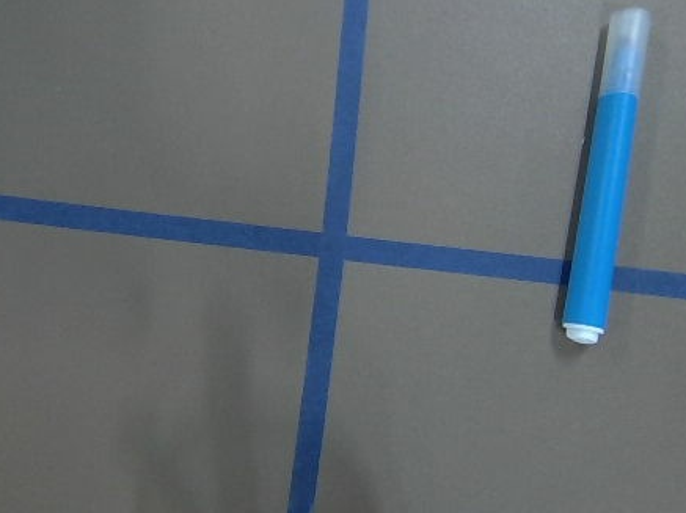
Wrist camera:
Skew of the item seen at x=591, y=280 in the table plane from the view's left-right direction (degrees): 79°
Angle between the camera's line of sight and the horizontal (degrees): 83°
